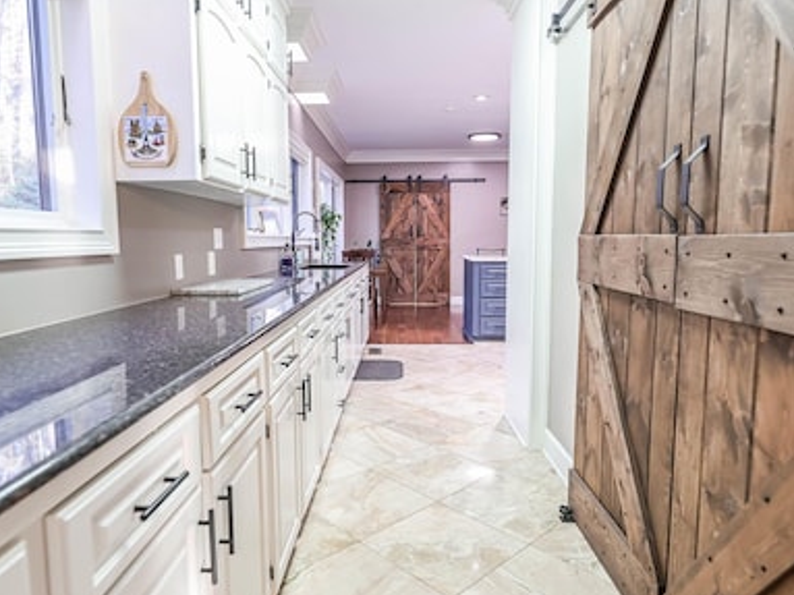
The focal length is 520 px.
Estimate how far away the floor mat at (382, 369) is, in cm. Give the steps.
Edge pixels: (356, 370), (403, 370)
Actual span ≈ 40.7 cm
Span in pixels = 403 - 356 = 47 px
Distance from the camera = focal length * actual span / span in pixels = 520 * 40.7 / 47 = 450.3 cm
